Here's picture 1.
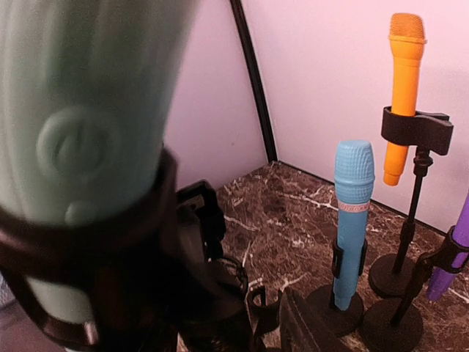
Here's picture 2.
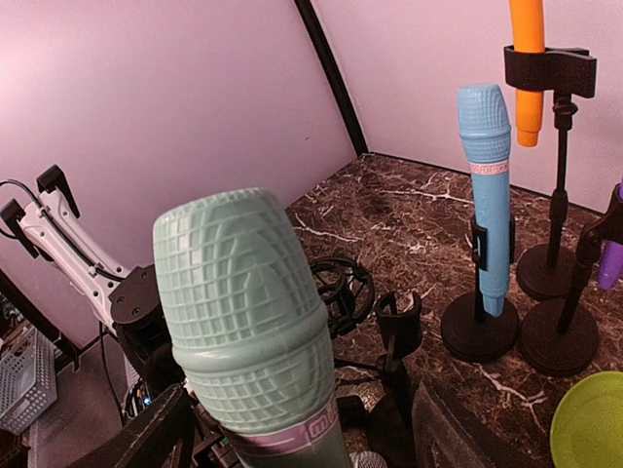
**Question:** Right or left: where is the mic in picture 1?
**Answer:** right

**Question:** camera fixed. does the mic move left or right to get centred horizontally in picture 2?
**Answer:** left

